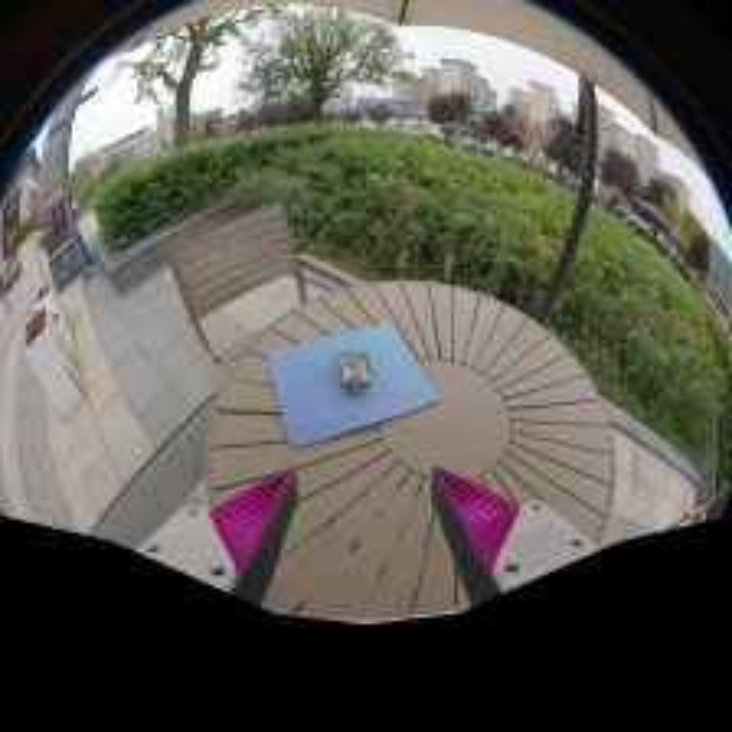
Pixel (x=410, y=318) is 0.0cm above the table.
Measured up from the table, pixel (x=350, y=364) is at 3.0cm.
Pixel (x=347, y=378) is 3.2cm above the table.
